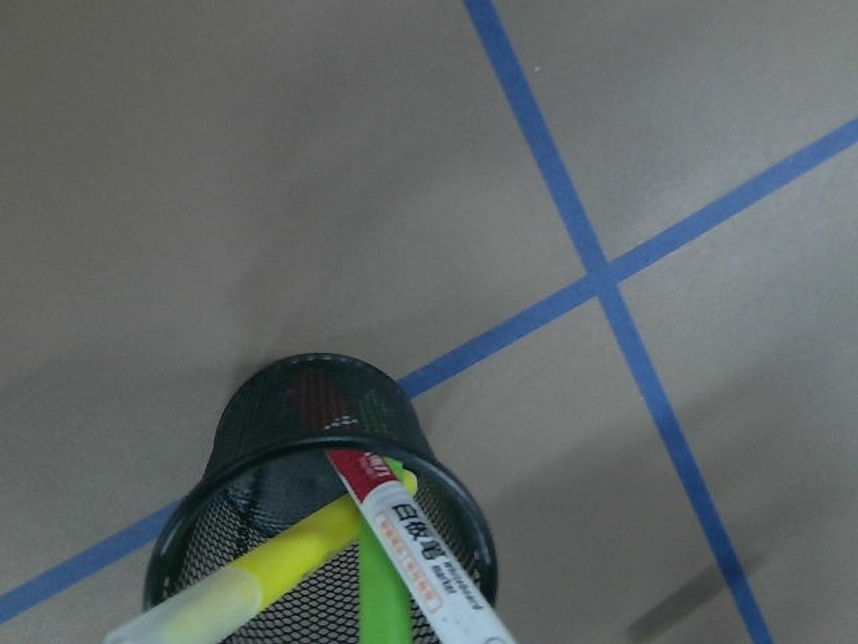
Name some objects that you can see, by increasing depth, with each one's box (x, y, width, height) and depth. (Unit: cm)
1. yellow marker: [103, 495, 258, 149], 12.7 cm
2. white and red marker: [327, 451, 188, 193], 12.9 cm
3. green marker: [359, 459, 53, 185], 14.6 cm
4. black mesh pen holder: [143, 354, 354, 290], 22.7 cm

